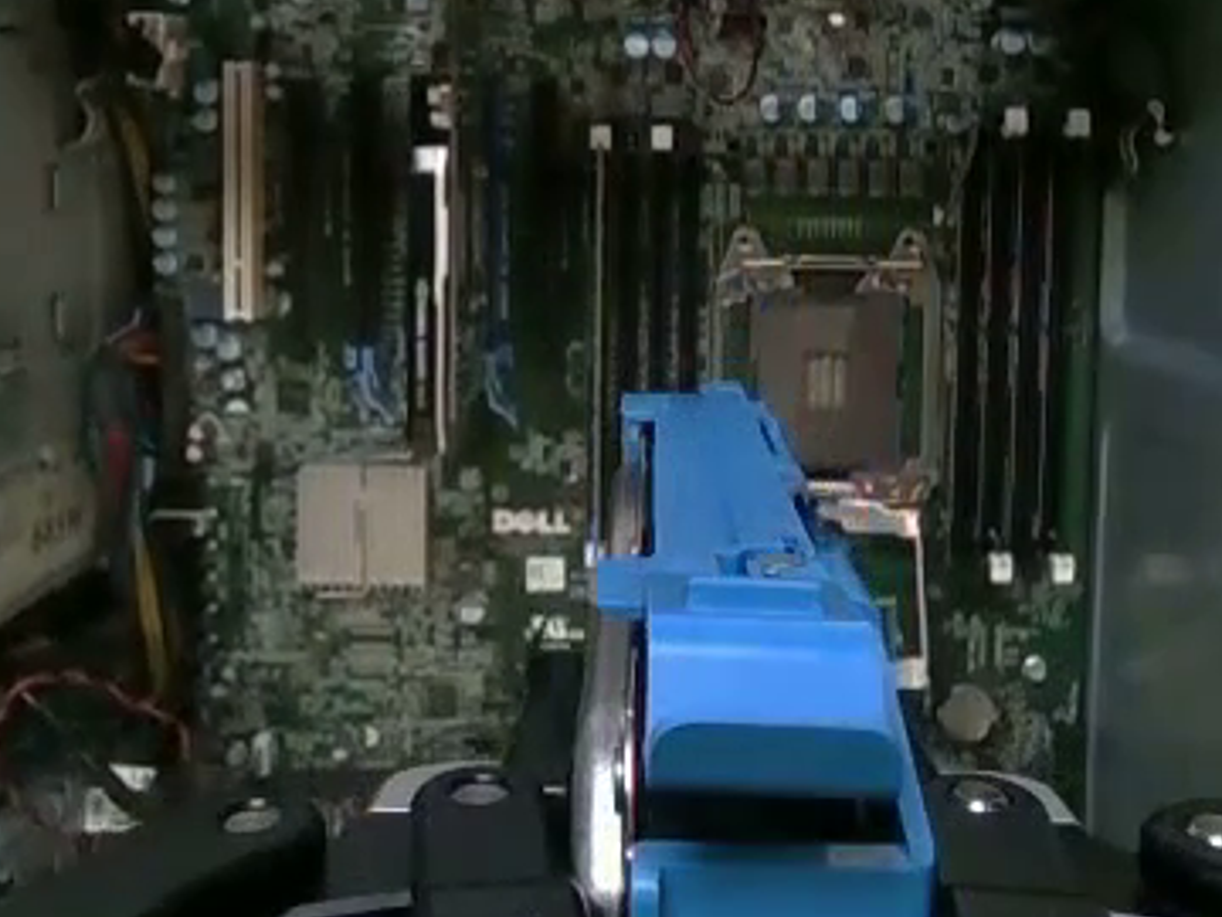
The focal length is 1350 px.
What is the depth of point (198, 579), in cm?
47.0
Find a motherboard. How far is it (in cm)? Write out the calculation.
Position in the image: (510, 120)
Edge pixels: (171, 410), (1091, 338)
Apparent span = √((1091 - 171)² + (410 - 338)²) = 923 px
True span ≈ 31.7 cm
Distance from the camera = focal length × true span / apparent span = 1350 × 31.7 / 923 = 46.4 cm
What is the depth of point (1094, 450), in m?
0.459
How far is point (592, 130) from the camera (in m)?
0.440
